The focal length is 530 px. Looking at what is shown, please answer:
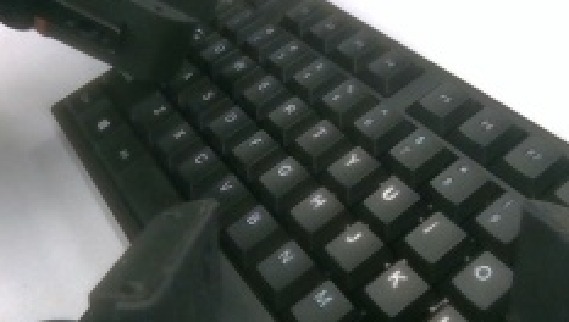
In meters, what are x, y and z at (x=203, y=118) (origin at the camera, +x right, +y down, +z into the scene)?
(-0.031, -0.017, 0.214)

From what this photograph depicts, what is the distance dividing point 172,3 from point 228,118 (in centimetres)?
5.1

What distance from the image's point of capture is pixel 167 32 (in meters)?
0.161

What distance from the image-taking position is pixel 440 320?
13.3 cm

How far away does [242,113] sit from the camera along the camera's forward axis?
20.7 centimetres

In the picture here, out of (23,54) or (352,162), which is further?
(23,54)

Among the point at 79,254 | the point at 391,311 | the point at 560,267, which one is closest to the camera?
the point at 560,267

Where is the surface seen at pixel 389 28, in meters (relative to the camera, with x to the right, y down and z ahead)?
(0.050, -0.063, 0.254)

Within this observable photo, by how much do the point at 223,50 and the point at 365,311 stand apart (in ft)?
0.448

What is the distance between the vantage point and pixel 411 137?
17.6cm

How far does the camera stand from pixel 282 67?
21.8 cm

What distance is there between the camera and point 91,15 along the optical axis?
0.524 feet

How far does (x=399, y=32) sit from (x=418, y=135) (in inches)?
3.57

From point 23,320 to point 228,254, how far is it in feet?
0.275

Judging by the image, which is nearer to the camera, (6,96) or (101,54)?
(101,54)

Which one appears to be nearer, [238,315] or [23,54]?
[238,315]

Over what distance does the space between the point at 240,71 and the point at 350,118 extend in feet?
0.183

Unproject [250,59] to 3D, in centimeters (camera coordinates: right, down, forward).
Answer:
(-1.4, -4.2, 22.7)

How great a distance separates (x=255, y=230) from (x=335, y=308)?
3.9 cm

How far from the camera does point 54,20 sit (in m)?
0.160

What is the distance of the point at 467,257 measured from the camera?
14.6cm

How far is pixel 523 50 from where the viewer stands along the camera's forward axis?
0.222 m

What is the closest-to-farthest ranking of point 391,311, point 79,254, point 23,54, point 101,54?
point 391,311 < point 101,54 < point 79,254 < point 23,54
